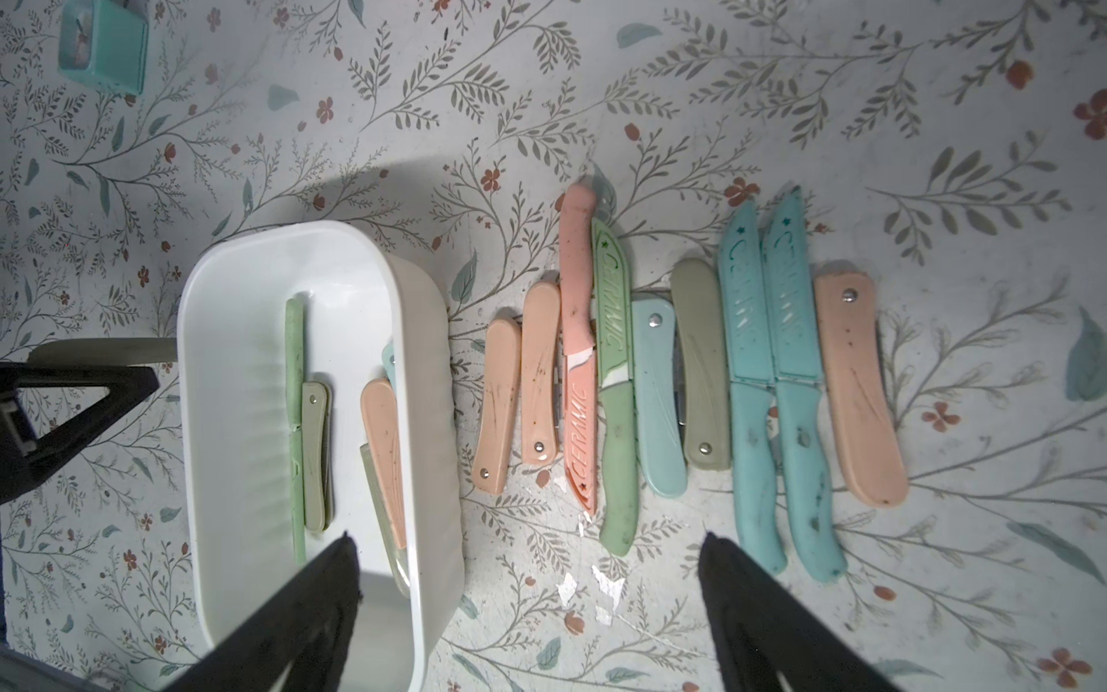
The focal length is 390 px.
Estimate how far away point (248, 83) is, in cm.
30.1
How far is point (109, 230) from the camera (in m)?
0.36
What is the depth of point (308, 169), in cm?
28.4
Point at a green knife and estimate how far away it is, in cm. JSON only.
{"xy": [613, 272], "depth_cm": 21.1}
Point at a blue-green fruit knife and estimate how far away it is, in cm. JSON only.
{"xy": [797, 361], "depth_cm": 18.2}
